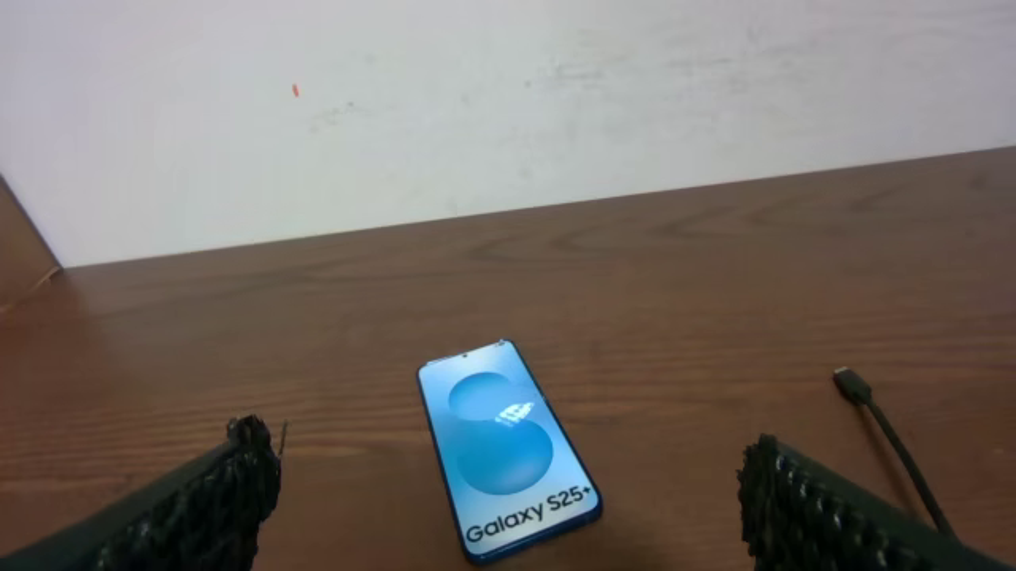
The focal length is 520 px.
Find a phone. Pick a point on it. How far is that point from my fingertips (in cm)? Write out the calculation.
Where the fingertips would meet: at (507, 468), depth ~ 9.5 cm
Phone: at (524, 492), depth ~ 27.1 cm
Forward = object depth - fingertip depth = 27.1 - 9.5 = 17.6 cm
Right of the fingertips ~ 0.7 cm
Down from the fingertips ~ 7.5 cm
Distance = sqrt(forward**2 + right**2 + down**2) = sqrt(17.6**2 + 0.7**2 + 7.5**2) = 19.1 cm
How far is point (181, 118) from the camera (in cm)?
54.2
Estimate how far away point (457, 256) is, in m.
0.531
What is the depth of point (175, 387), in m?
0.398
